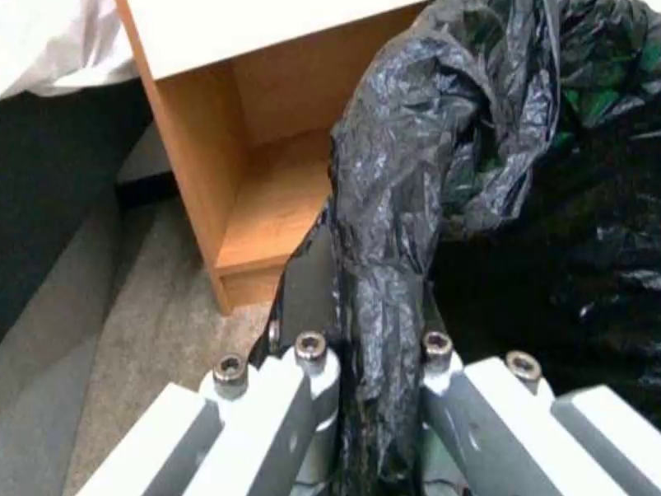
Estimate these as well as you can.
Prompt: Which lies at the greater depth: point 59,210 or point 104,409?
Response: I think point 104,409.

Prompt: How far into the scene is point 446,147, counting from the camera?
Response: I'd estimate 12.3cm.

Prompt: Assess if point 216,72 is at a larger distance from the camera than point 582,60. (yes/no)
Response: Yes

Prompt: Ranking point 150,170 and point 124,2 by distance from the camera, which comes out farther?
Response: That would be point 150,170.

